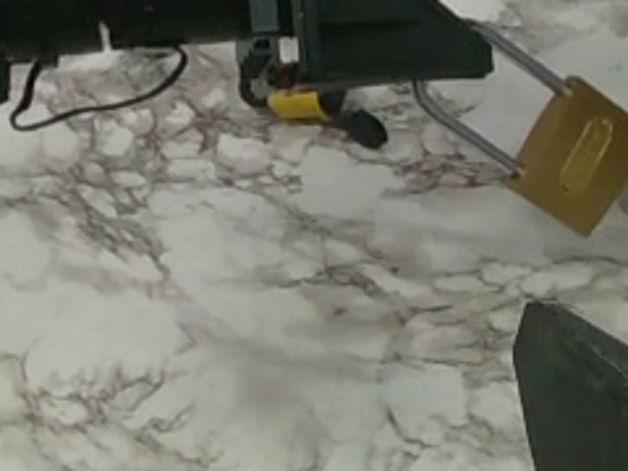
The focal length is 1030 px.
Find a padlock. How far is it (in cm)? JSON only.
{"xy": [574, 168], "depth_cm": 44.5}
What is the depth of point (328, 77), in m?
0.399
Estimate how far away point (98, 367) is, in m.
0.577
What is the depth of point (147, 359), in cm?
56.7
